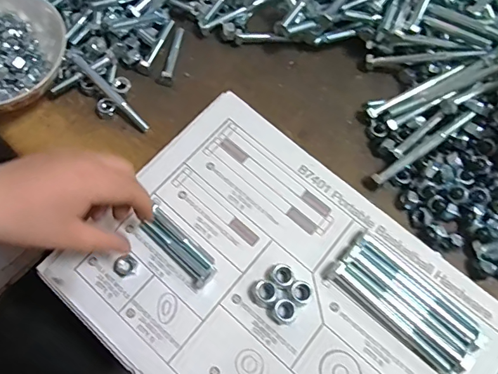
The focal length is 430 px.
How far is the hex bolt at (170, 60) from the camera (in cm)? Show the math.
Endpoints: (183, 29), (162, 85)
Actual size ≈ 6.3 cm
Size in pixels = √((183 - 162)² + (85 - 29)²) = 60 px
Distance = focal length · actual size / size in pixels = 430 · 6.3 / 60 = 45.1 cm
